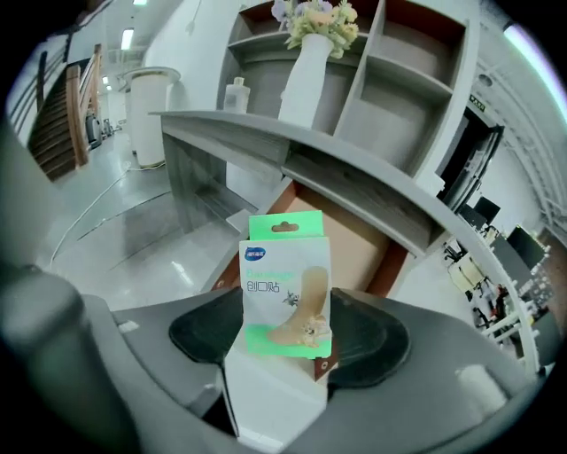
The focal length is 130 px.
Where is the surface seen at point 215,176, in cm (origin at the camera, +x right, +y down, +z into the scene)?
(-43.0, -29.6, 74.7)

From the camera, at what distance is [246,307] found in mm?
93

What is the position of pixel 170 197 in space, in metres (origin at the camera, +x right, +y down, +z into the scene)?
(-0.648, -0.155, 0.611)

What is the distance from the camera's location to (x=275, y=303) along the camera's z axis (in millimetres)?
90

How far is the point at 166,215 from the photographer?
0.634 m

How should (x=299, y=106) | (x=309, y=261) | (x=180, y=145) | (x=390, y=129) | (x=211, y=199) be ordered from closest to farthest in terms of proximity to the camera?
(x=309, y=261) < (x=299, y=106) < (x=390, y=129) < (x=180, y=145) < (x=211, y=199)

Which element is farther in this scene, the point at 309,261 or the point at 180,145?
the point at 180,145

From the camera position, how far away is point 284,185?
0.172 metres

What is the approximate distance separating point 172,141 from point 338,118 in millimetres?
667

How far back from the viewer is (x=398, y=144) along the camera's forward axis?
325 mm

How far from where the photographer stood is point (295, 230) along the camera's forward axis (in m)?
0.099

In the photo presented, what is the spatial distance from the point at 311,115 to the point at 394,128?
0.994 ft

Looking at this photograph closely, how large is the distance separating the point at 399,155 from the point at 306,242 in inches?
20.00

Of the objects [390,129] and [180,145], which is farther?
[180,145]

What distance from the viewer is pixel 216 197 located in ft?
2.334

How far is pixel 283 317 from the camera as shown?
0.295 ft

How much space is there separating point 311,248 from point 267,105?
708 mm

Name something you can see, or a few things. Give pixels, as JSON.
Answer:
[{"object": "drawer", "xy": [354, 240]}]
